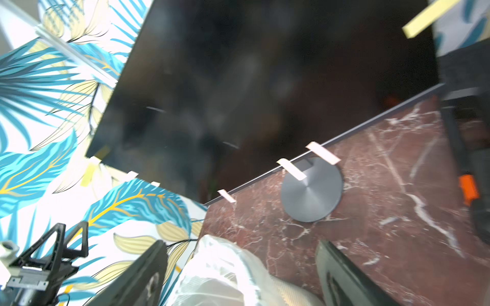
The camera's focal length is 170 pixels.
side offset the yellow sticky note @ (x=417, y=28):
right 20.0 cm
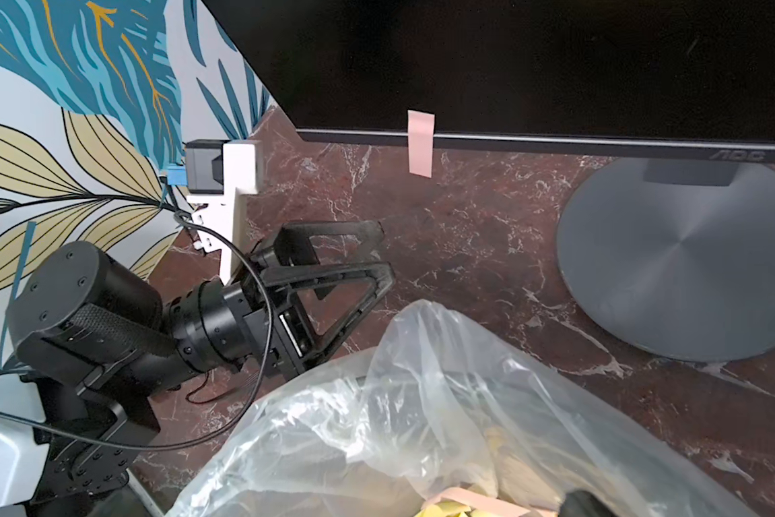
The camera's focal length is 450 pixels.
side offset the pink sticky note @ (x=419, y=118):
right 4.9 cm
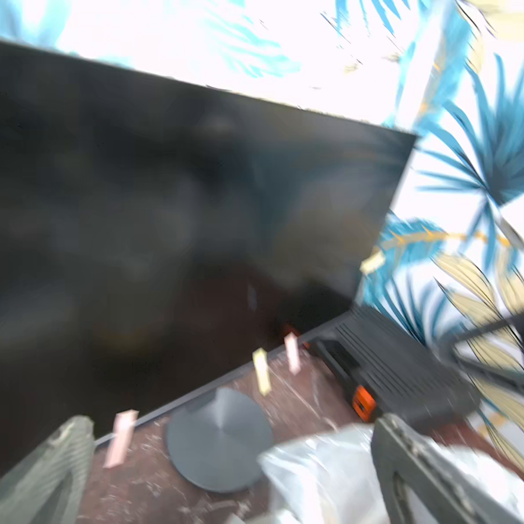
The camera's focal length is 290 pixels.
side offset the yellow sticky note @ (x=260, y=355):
right 4.6 cm
